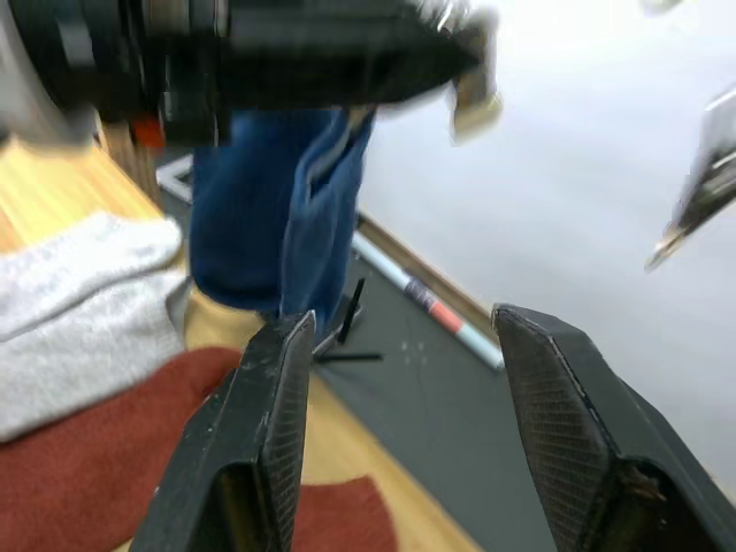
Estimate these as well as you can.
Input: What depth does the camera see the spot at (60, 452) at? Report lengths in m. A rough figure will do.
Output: around 0.23 m
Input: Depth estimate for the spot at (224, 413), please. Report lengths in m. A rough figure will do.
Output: around 0.07 m
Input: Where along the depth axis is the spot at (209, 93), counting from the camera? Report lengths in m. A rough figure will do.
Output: around 0.11 m
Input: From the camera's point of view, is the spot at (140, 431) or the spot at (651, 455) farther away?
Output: the spot at (140, 431)
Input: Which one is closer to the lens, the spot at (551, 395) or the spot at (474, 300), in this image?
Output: the spot at (551, 395)
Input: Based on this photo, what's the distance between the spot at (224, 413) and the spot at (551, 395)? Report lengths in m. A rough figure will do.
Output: around 0.05 m
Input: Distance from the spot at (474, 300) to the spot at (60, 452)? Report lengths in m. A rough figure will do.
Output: around 1.07 m
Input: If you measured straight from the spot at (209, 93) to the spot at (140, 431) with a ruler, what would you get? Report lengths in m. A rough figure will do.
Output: around 0.21 m
